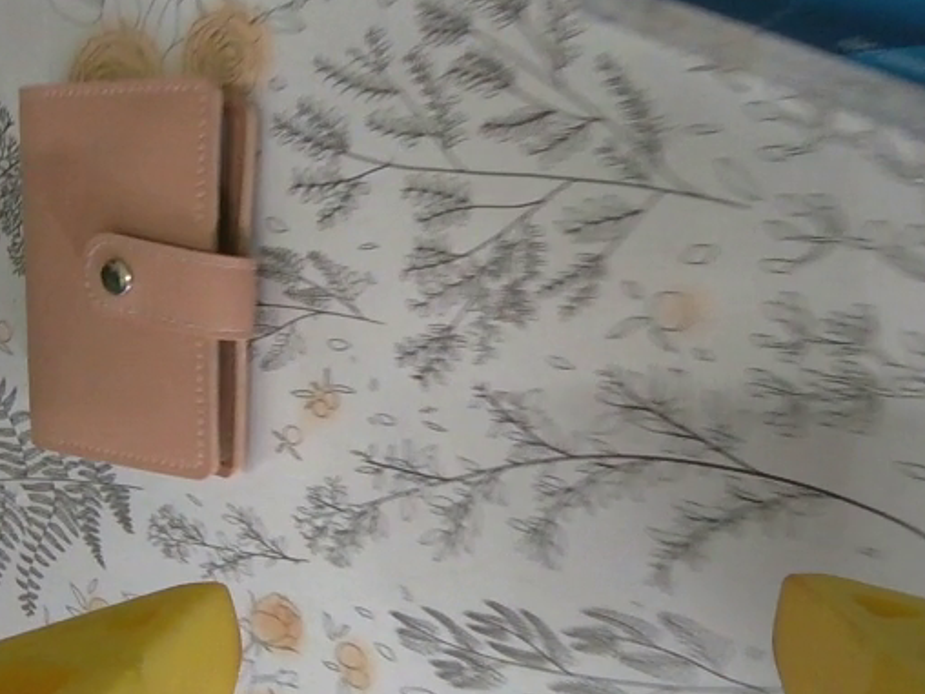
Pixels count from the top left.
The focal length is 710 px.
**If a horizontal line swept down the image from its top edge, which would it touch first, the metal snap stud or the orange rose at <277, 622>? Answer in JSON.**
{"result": "the metal snap stud"}

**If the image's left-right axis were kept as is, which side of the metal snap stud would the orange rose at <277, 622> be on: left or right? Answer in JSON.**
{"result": "right"}

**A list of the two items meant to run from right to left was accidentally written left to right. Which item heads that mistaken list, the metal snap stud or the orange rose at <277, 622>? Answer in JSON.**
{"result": "the metal snap stud"}

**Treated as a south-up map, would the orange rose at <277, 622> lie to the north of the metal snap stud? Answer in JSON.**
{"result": "yes"}

